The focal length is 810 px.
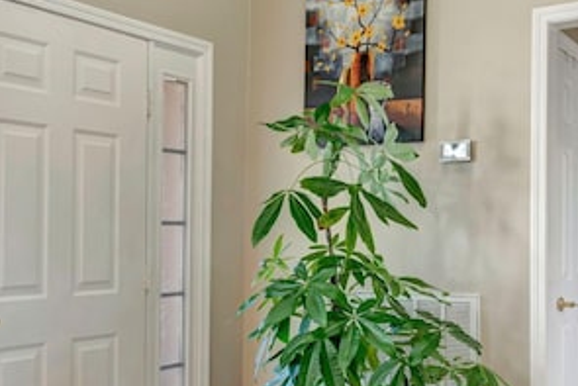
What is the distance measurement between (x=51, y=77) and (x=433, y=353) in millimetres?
1738

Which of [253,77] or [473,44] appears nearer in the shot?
[473,44]

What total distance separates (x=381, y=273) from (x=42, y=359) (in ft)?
4.27

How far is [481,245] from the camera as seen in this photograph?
328 cm

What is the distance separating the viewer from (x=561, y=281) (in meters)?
3.44

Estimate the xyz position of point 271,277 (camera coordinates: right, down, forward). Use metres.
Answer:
(-0.07, 0.34, 3.26)

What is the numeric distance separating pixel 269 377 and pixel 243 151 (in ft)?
3.59

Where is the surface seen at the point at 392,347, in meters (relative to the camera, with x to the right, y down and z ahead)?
(0.36, 0.54, 2.77)

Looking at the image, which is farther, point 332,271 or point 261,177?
point 261,177

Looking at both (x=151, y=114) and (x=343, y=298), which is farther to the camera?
(x=151, y=114)

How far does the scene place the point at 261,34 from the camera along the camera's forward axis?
397 centimetres

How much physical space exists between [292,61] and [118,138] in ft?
3.23

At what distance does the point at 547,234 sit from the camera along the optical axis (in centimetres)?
314

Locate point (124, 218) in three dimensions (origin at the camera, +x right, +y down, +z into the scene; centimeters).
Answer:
(-67, 11, 329)

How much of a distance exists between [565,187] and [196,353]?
180 centimetres

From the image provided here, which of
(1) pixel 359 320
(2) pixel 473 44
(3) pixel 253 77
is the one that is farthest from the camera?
(3) pixel 253 77

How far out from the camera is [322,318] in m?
2.76

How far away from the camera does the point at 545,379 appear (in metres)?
3.10

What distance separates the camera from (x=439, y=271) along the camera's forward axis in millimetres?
3379

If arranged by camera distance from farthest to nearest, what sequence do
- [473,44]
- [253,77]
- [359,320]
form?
[253,77]
[473,44]
[359,320]

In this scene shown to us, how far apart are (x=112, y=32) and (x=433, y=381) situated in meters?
1.85

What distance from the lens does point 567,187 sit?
360 centimetres

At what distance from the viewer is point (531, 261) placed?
10.3 feet
